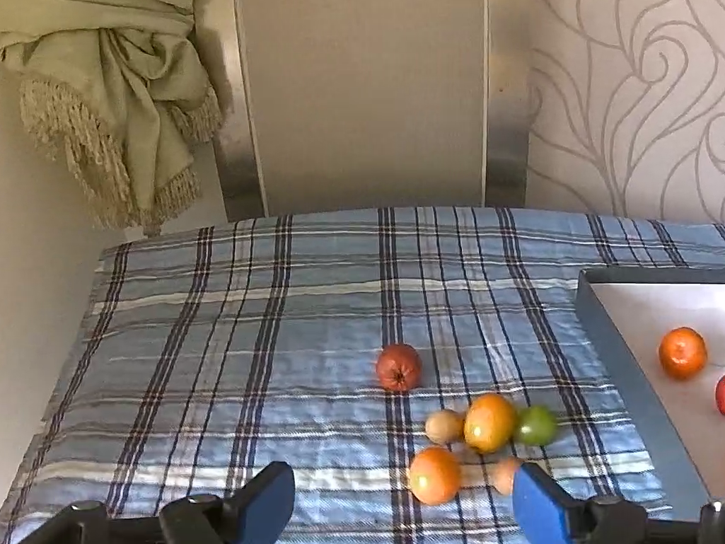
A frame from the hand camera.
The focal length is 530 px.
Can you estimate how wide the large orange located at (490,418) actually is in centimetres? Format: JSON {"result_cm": 3.2}
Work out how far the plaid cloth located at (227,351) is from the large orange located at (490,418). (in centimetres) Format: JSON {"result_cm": 22.8}
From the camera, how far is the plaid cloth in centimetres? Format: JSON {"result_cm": 42.4}
